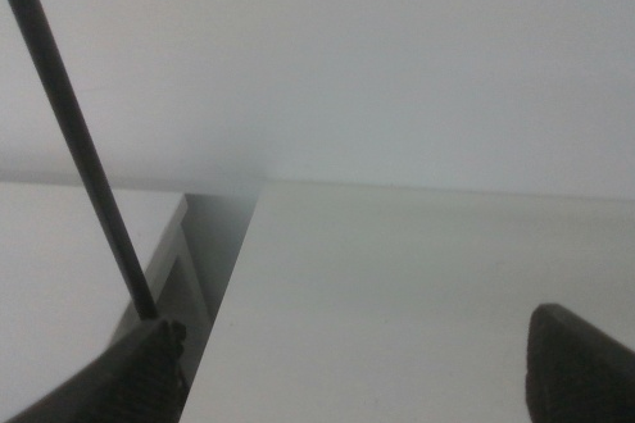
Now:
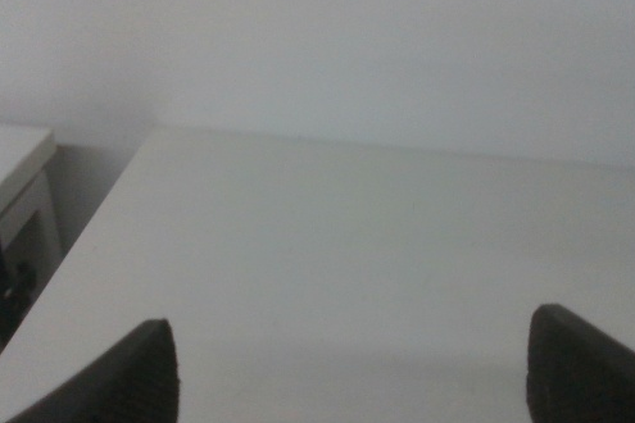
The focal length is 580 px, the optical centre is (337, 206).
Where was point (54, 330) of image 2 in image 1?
[211, 413]
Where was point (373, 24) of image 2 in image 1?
[463, 95]
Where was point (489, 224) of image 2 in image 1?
[575, 290]
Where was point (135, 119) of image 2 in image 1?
[251, 175]
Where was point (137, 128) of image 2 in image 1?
[253, 181]
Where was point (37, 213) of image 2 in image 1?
[178, 258]
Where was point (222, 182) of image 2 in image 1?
[329, 246]
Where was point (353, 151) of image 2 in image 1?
[446, 200]
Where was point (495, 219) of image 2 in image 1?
[582, 283]
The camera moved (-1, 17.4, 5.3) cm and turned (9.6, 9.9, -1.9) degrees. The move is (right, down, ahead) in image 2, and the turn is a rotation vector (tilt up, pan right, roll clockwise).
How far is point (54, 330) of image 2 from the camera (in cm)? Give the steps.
In image 1: (211, 413)
Lens distortion: small
Without the rotation = (211, 413) rotated by (-9.6, -9.9, 1.9) degrees = (75, 541)
Shift in y = 541 − 330 = 211 px
Pixels from centre = 541 − 206 = 335 px
Depth = (focal length × move down − pixels from centre × move ahead) ÷ shift = (580 × 17.4 − 335 × 5.3) ÷ 211 = (10092 − 1775.5) ÷ 211 = 8316.5 ÷ 211 = 39.4 cm
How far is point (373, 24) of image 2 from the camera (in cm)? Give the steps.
In image 1: (463, 95)
Lens distortion: small
Without the rotation = (463, 95) rotated by (-9.6, -9.9, 1.9) degrees = (361, 197)
Shift in y = 197 − 24 = 173 px
Pixels from centre = 197 − 206 = -9 px
Depth = (focal length × move down − pixels from centre × move ahead) ÷ shift = (580 × 17.4 − (-9) × 5.3) ÷ 173 = (10092 − (-47.7)) ÷ 173 = 10139.7 ÷ 173 = 58.6 cm
